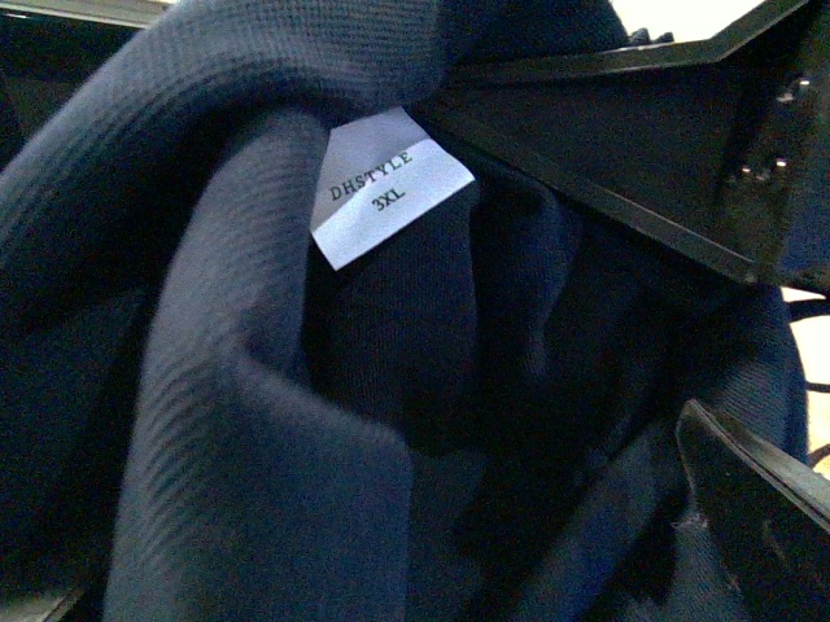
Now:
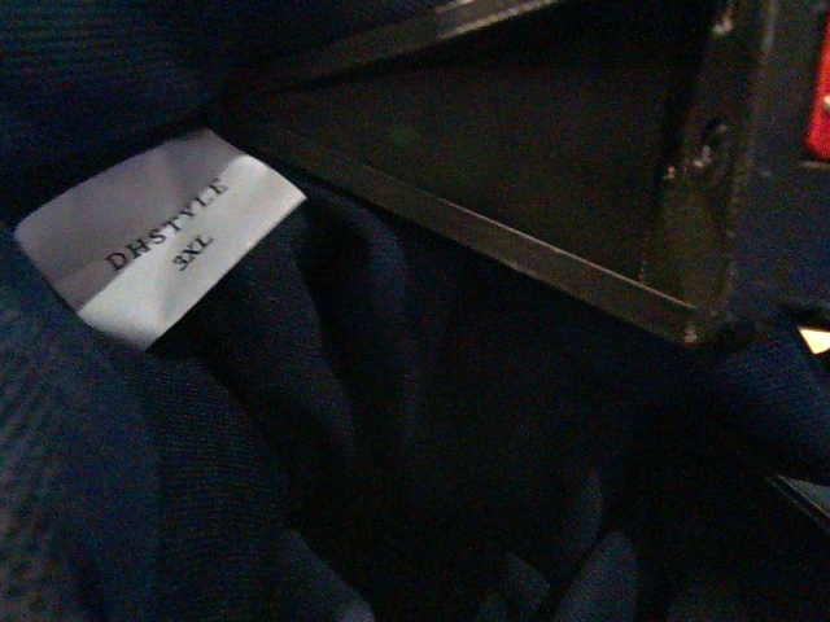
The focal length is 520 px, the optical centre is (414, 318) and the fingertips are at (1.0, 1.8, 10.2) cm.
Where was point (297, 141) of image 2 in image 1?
[476, 126]
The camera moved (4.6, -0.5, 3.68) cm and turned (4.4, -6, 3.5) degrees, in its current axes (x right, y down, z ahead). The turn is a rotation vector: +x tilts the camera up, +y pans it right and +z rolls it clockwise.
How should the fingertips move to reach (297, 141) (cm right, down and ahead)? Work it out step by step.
Same point in image 1: (476, 126)
Lens distortion: small
Without the rotation = (476, 126) rotated by (-4.4, 6, -3.5) degrees = (519, 162)
Disparity in x = 519 - 297 = 222 px
Pixels from centre = 519 - 414 = 105 px
Depth = (focal length · move right - pixels from centre · move ahead) / disparity = (520 · 4.6 - 105 · 3.68) / 222 = (2392 - 386.4) / 222 = 2005.6 / 222 = 9.0 cm
Right of the camera = (x - centre x) · depth / focal length = (297 - 414) · 9.0 / 520 = -2.0 cm
Down from the camera = (y - centre y) · depth / focal length = (141 - 318) · 9.0 / 520 = -3.1 cm
From the fingertips = (right, down, depth) - fingertips = (-2.0, -3.1, 9.0) - (1.0, 1.8, 10.2) = (-3.0, -4.9, -1.2) cm
Between the fingers? no
